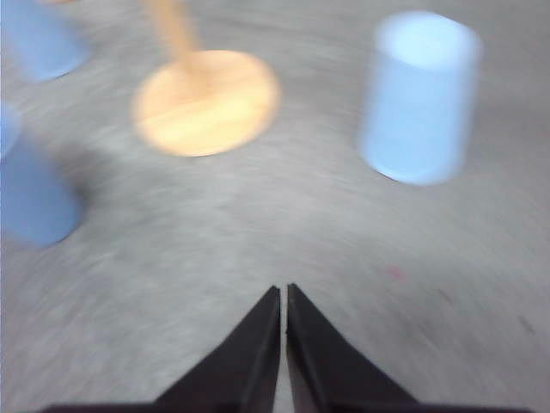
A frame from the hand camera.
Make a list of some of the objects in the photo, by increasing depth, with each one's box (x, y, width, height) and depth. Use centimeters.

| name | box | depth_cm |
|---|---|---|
| blue cup | [358, 11, 123, 174] | 28.4 |
| blue cup | [0, 106, 82, 140] | 31.2 |
| wooden paper towel holder | [133, 0, 146, 157] | 40.1 |
| blue cup | [1, 0, 88, 82] | 45.9 |

